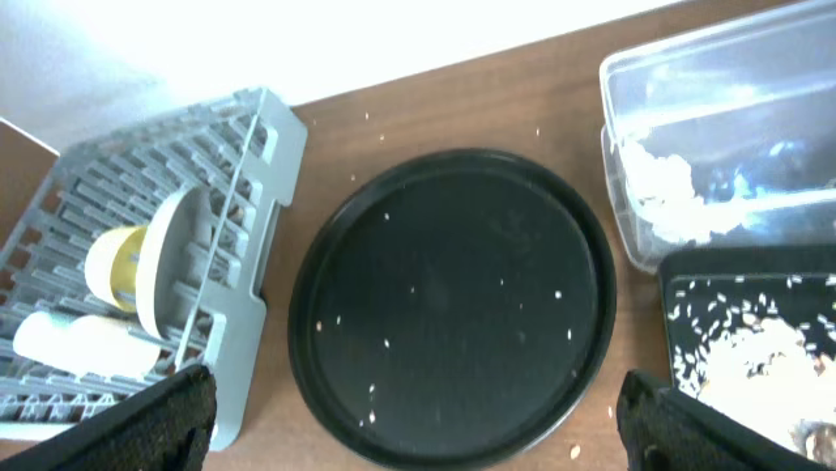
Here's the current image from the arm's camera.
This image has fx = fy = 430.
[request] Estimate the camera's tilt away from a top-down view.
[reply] 37 degrees
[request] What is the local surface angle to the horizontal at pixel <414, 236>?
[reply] 0 degrees
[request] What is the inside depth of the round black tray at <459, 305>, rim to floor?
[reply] 16 mm
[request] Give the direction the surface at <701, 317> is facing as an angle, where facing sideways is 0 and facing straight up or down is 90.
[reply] 89 degrees
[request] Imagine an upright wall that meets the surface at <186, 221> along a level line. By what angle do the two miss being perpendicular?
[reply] 61 degrees
